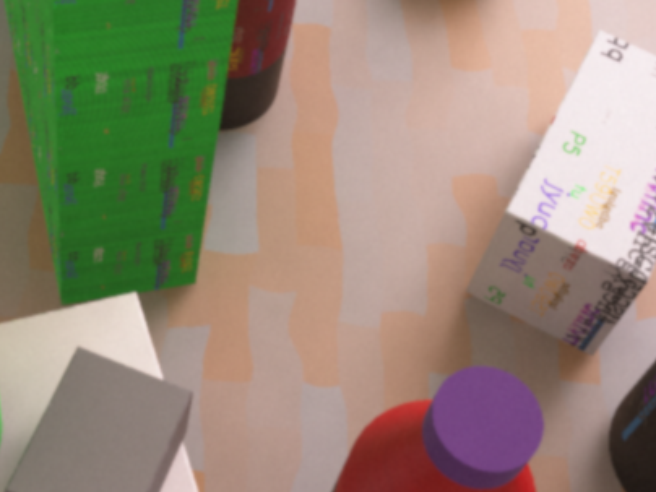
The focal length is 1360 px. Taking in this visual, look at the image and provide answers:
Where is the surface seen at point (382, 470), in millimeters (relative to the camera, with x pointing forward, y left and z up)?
(392, -15, -64)

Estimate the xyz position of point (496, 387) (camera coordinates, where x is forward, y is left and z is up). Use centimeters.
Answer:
(36.8, -4.5, -3.8)

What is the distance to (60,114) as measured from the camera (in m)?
0.45

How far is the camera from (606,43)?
1.938ft

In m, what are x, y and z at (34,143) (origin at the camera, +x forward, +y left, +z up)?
(0.573, 0.125, 0.044)

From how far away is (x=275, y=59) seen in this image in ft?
1.94

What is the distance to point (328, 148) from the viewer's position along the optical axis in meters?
0.62

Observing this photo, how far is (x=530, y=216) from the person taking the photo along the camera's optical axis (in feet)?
1.77

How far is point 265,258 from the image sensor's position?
590mm

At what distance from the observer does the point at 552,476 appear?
1.836ft

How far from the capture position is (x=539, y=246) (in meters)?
0.55

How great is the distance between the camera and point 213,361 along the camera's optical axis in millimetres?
562
